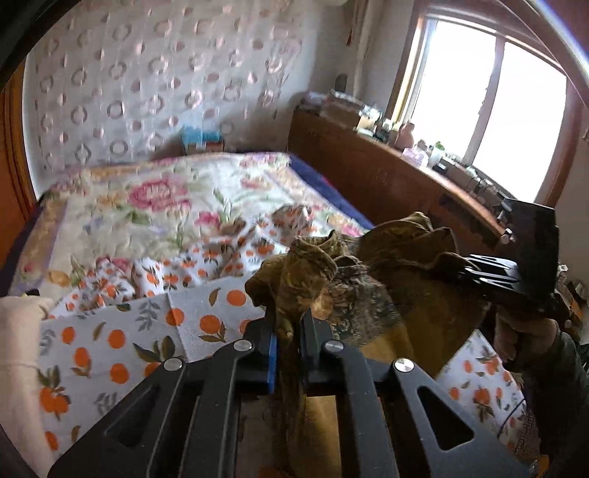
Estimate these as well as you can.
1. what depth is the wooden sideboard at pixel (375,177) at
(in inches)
54 inches.
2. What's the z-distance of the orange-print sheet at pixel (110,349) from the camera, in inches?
6 inches.
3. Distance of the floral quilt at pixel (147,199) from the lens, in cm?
74 centimetres.
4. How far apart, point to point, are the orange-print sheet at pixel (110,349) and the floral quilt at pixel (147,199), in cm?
76 centimetres.
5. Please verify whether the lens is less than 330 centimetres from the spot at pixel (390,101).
Yes.
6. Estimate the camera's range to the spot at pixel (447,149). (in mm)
1287 millimetres.
